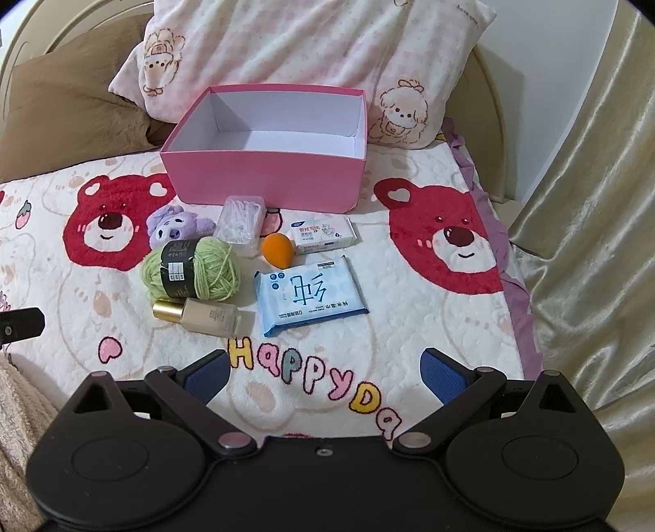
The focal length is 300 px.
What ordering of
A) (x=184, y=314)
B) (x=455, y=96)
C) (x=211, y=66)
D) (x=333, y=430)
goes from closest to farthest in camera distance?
1. (x=333, y=430)
2. (x=184, y=314)
3. (x=211, y=66)
4. (x=455, y=96)

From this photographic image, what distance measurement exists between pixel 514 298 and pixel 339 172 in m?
0.302

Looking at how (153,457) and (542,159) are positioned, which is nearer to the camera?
(153,457)

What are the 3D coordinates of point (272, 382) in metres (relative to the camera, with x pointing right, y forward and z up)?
(-0.057, 0.319, -0.109)

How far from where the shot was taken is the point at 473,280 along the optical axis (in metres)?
0.395

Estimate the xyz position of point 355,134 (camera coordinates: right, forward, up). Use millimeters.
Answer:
(58, 529, 281)

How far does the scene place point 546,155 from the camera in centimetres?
71.6

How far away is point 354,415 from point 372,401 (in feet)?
0.084

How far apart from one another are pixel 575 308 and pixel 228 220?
74.1 cm

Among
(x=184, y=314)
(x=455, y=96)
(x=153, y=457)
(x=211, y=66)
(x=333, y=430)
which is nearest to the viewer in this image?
(x=153, y=457)

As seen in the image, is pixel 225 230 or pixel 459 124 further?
pixel 459 124

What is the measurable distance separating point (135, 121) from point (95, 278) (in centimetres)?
32.5

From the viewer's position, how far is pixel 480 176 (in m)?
0.766

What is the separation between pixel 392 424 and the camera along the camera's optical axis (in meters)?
0.296

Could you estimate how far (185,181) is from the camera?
0.397 meters

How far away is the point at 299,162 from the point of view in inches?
14.23

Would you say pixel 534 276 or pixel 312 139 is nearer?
pixel 312 139

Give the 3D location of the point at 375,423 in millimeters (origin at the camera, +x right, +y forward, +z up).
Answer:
(54, 298, -150)

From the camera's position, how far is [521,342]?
1.140ft

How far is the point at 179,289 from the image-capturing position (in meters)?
0.321

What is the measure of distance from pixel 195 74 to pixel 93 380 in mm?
565

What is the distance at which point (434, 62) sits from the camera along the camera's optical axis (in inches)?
16.32

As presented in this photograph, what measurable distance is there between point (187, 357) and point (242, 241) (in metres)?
0.165
